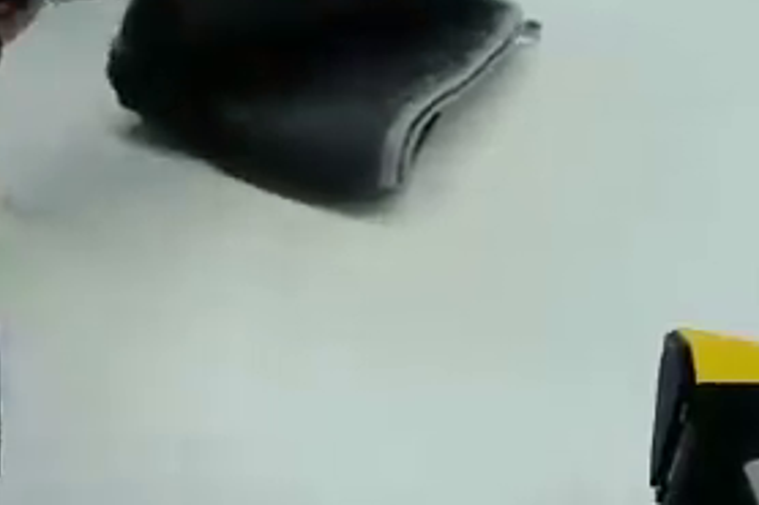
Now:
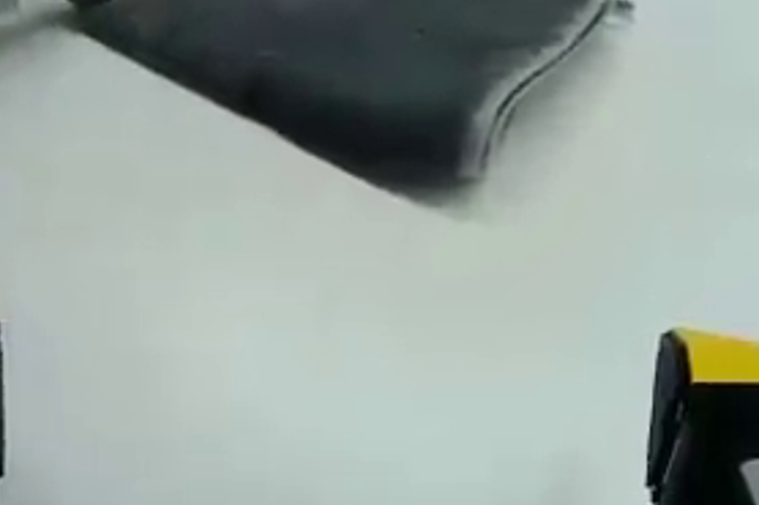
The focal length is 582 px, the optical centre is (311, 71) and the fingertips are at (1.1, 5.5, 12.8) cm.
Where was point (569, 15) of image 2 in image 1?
[477, 38]
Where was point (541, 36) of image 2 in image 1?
[450, 61]
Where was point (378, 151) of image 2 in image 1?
[299, 175]
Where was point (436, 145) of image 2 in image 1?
[352, 168]
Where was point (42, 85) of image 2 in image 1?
[8, 137]
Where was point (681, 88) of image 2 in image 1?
[592, 96]
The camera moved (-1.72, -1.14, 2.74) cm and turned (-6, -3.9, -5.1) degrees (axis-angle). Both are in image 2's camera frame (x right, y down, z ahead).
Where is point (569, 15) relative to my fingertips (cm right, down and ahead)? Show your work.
Same point in image 1: (477, 38)
Lens distortion: too large to triangulate
Estimated depth ≈ 26.6 cm
Right of the camera ≈ 12.7 cm
Down from the camera ≈ -2.8 cm
From the fingertips = (right, down, depth) - fingertips = (12.7, -2.8, 26.6) - (1.1, 5.5, 12.8) = (11.6, -8.3, 13.8) cm
Between the fingers? no
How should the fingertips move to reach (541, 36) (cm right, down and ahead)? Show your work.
Same point in image 1: (450, 61)
Lens distortion: too large to triangulate
Estimated depth ≈ 25.2 cm
Right of the camera ≈ 10.6 cm
Down from the camera ≈ -1.6 cm
From the fingertips = (right, down, depth) - fingertips = (10.6, -1.6, 25.2) - (1.1, 5.5, 12.8) = (9.5, -7.1, 12.4) cm
Between the fingers? no
